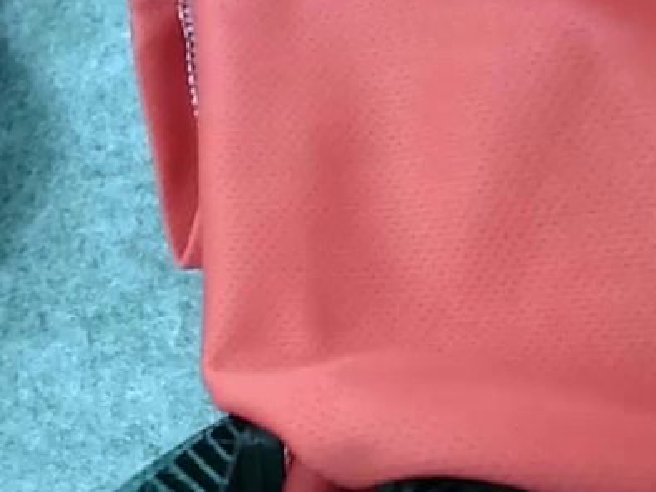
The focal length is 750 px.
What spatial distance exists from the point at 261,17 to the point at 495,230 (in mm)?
53

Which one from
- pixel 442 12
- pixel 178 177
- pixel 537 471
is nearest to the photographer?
pixel 537 471

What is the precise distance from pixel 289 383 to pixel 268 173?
1.34 inches

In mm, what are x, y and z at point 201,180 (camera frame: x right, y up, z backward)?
(-21, 11, -129)

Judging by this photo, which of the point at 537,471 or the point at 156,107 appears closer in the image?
the point at 537,471

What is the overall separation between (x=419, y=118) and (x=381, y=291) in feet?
0.092

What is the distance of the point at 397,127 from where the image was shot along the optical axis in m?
0.122

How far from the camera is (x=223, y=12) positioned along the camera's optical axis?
13.0 cm

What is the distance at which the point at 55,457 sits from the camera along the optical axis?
15.9cm

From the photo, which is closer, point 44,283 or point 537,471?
point 537,471

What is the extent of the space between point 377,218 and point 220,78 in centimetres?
3.6

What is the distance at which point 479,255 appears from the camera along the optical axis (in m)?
0.114

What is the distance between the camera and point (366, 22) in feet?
0.413

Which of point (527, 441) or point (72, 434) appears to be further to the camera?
point (72, 434)

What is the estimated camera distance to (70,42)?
7.06 inches

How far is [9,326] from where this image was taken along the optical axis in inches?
6.67

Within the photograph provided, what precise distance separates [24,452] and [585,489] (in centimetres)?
11.9

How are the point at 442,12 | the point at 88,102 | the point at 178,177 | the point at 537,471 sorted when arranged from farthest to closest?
the point at 88,102, the point at 178,177, the point at 442,12, the point at 537,471

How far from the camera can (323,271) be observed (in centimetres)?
12.0

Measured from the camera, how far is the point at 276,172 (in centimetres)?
12.3

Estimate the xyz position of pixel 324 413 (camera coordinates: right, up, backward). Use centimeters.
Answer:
(0.0, -2.4, -10.9)

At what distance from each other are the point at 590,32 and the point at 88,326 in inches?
4.46

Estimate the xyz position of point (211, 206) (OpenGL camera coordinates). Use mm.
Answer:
(-19, 6, -126)
